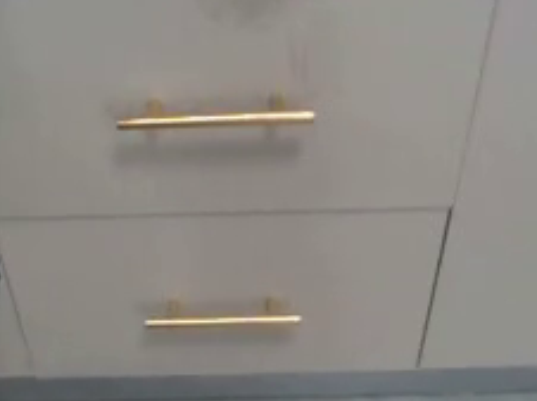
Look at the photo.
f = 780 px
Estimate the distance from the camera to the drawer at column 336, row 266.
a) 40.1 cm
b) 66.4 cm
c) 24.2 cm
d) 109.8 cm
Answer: b
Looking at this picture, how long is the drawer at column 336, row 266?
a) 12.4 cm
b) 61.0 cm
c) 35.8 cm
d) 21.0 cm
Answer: c
